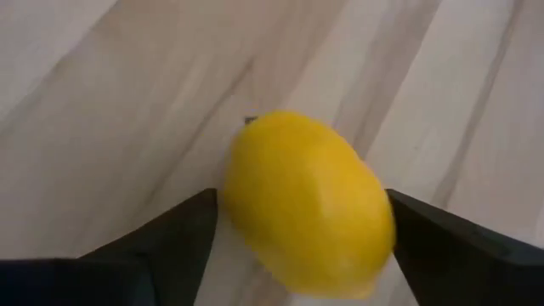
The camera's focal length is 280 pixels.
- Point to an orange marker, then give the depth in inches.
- This photo doesn't show any orange marker.
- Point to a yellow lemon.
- 307,204
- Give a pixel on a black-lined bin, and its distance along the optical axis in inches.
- This photo doesn't show any black-lined bin.
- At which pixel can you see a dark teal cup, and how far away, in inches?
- I don't see any dark teal cup in this image.
